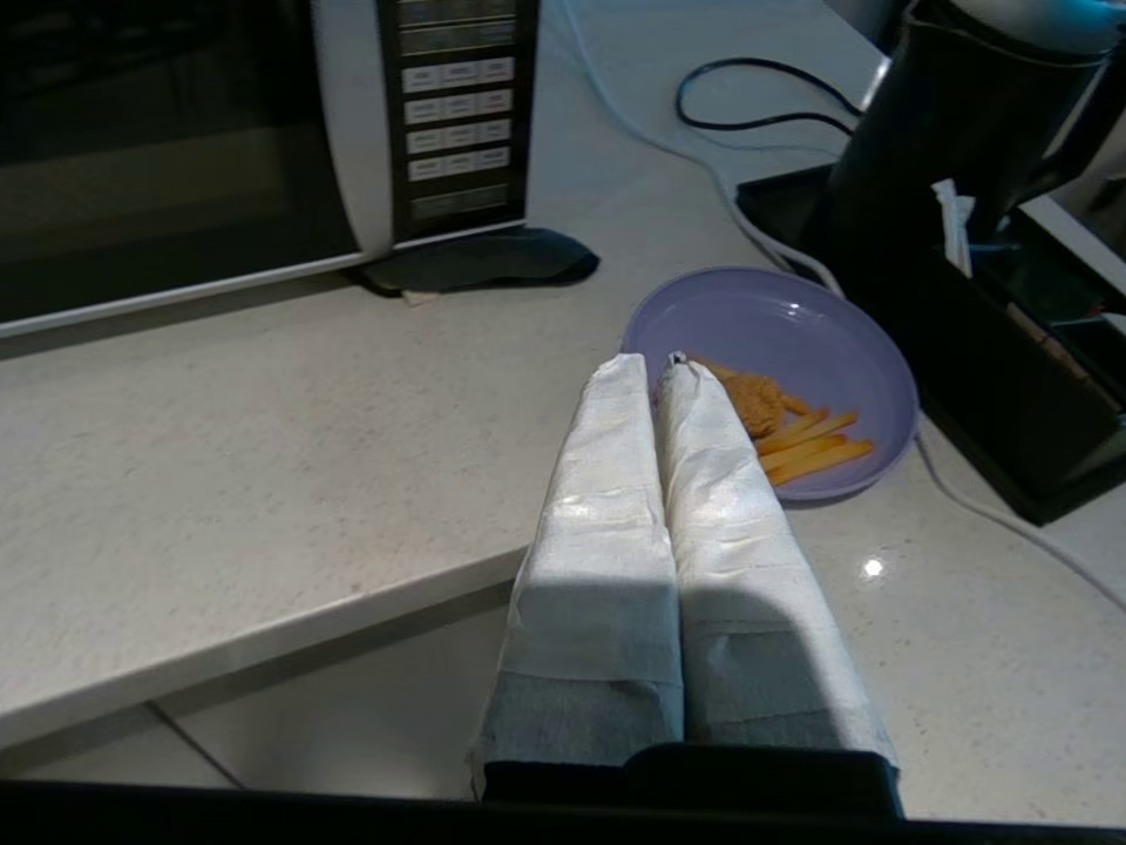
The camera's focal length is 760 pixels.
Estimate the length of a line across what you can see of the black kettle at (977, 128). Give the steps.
True span ≈ 14.8 cm
Opposite edges: (880, 83), (1076, 174)
Span in the image = √((1076 − 880)² + (174 − 83)²) = 216 px
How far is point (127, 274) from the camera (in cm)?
43.9
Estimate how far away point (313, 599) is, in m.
0.39
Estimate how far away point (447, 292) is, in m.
0.55
